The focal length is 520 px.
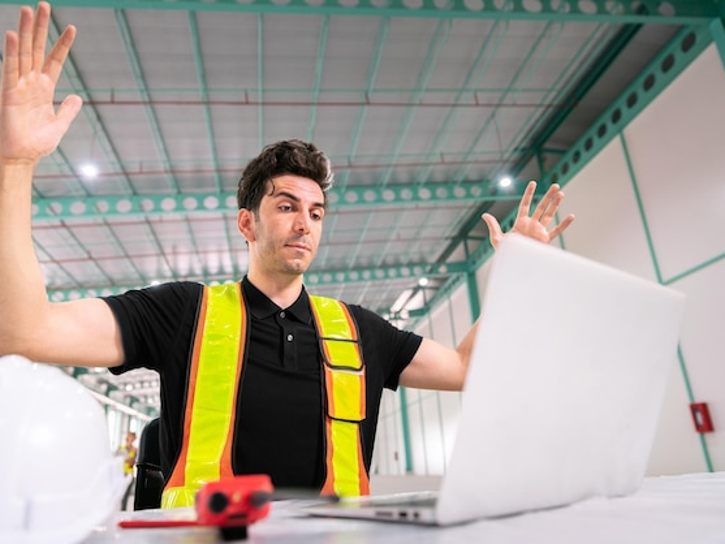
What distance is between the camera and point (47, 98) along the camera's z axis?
1262 millimetres

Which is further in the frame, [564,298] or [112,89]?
[112,89]

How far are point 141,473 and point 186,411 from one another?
786mm

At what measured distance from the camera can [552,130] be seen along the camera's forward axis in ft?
27.9

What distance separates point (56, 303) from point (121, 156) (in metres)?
7.63

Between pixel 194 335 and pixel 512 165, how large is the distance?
8630 mm

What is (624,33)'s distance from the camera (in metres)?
6.69

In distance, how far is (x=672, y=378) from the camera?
6285 mm

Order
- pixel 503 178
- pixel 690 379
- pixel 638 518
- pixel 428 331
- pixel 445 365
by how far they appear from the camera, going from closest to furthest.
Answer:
pixel 638 518
pixel 445 365
pixel 690 379
pixel 503 178
pixel 428 331

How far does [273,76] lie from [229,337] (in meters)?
5.91

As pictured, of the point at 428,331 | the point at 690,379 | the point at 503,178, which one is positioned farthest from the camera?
the point at 428,331

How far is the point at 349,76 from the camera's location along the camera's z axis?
705 centimetres

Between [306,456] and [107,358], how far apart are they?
0.71m

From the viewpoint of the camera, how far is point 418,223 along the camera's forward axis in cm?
1114

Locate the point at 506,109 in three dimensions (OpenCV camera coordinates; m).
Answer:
(2.23, -2.49, 7.98)

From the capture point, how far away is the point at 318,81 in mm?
6974

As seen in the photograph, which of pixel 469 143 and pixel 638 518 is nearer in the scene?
pixel 638 518

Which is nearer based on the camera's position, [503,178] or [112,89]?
[112,89]

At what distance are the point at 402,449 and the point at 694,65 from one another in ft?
46.2

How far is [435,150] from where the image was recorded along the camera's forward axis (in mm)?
8752

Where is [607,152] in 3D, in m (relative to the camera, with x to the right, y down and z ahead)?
(3.50, -1.70, 7.40)

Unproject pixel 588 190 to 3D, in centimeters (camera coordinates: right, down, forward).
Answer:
(343, -123, 782)

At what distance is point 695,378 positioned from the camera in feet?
19.3
